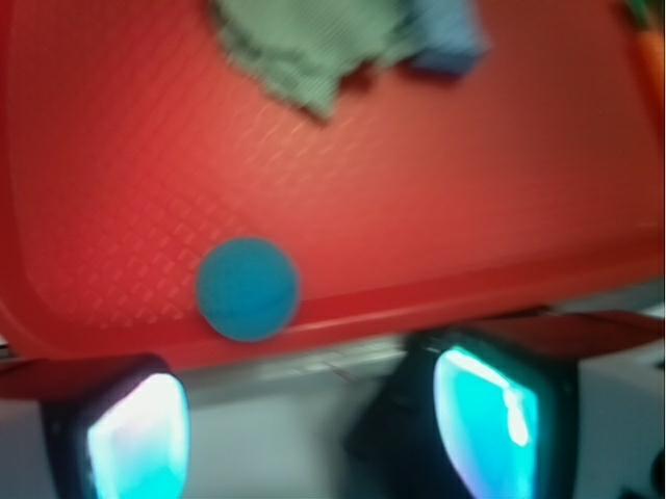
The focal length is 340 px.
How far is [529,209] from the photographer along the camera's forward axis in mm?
176

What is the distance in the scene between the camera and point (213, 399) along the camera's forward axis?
16.5 centimetres

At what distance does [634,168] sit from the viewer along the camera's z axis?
0.182 meters

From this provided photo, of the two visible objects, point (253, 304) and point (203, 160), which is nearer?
point (253, 304)

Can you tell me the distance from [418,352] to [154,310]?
0.427ft

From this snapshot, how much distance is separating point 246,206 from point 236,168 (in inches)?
0.73

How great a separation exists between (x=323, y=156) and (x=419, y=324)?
92 millimetres

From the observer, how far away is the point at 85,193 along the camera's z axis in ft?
0.517

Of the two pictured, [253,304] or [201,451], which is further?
[201,451]

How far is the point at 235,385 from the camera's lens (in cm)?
16.5

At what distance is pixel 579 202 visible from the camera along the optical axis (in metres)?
0.179

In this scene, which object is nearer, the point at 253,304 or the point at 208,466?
the point at 253,304

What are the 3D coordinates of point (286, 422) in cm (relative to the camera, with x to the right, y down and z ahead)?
(-1.5, 8.4, 16.9)

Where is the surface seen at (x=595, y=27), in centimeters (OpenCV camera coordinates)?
(16.5, -13.4, 17.8)

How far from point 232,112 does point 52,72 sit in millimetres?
92

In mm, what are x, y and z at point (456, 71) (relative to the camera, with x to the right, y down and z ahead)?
(70, -92, 167)

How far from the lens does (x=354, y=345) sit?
167mm

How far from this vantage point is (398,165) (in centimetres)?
16.9

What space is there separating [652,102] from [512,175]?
117mm

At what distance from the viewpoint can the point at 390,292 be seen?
166 millimetres

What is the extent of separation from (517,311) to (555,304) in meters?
0.023
